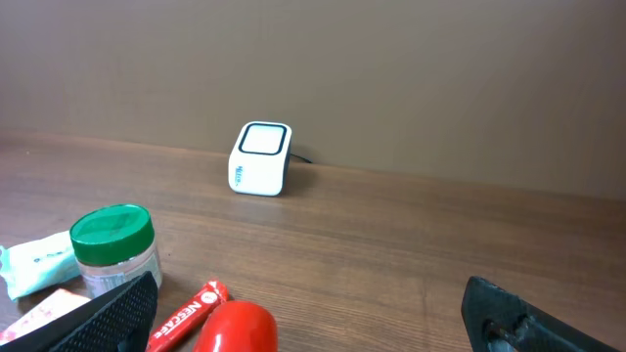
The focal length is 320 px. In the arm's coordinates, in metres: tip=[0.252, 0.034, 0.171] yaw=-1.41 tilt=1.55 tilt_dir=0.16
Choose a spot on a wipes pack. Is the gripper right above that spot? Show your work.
Wipes pack: pixel (40, 265)
Going straight down, the gripper lands: below the picture
Error right in the picture ≈ -0.261 m
Error up in the picture ≈ 0.169 m
Picture right, in the arm's axes = (cos(yaw), sin(yaw)) = (cos(-1.41), sin(-1.41)) = (0.160, -0.987)
Picture up, in the arm's axes = (-sin(yaw), cos(yaw)) = (0.987, 0.160)
Move = error right × picture right + error up × picture up = -0.261 × (0.160, -0.987) + 0.169 × (0.987, 0.160) = (0.125, 0.285) m
Target = tip + move = (0.252, 0.034) + (0.125, 0.285) = (0.377, 0.319) m
Distance to move = √(0.125² + 0.285²) = 0.311 m
Lined up (within 0.02 m)? 0.311 ≥ 0.02, so no
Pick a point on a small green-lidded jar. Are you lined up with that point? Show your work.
Small green-lidded jar: pixel (111, 234)
Going straight down, the gripper lands: below the picture
Error right in the picture ≈ -0.170 m
Error up in the picture ≈ 0.155 m
Picture right, in the arm's axes = (cos(yaw), sin(yaw)) = (cos(-1.41), sin(-1.41)) = (0.160, -0.987)
Picture up, in the arm's axes = (-sin(yaw), cos(yaw)) = (0.987, 0.160)
Move = error right × picture right + error up × picture up = -0.170 × (0.160, -0.987) + 0.155 × (0.987, 0.160) = (0.126, 0.193) m
Target = tip + move = (0.252, 0.034) + (0.126, 0.193) = (0.378, 0.227) m
Distance to move = √(0.126² + 0.193²) = 0.230 m
Lined up (within 0.02 m)? 0.230 ≥ 0.02, so no
